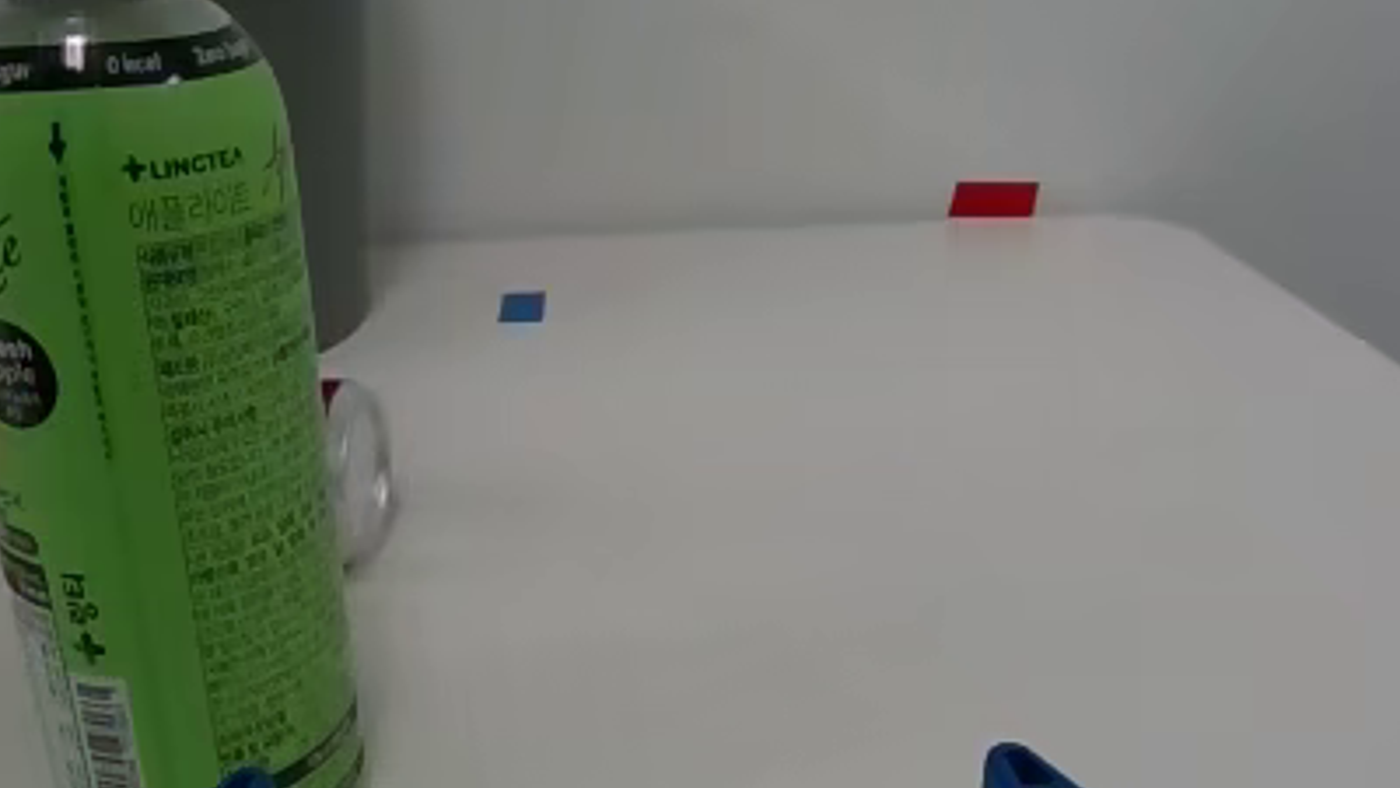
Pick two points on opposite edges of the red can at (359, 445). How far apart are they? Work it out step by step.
Physical span ≈ 5.3 cm
Edges: (352, 380), (371, 558)
Span in pixels = √((371 - 352)² + (558 - 380)²) = 179 px
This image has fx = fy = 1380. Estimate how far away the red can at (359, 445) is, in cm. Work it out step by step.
Distance from the camera = focal length · physical span / span in pixels = 1380 · 5.3 / 179 = 40.9 cm
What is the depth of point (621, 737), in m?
0.32
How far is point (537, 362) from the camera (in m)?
0.54
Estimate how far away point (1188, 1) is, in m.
0.67
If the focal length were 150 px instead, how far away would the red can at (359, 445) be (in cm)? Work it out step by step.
Distance from the camera = focal length · physical span / span in pixels = 150 · 5.3 / 179 = 4.4 cm
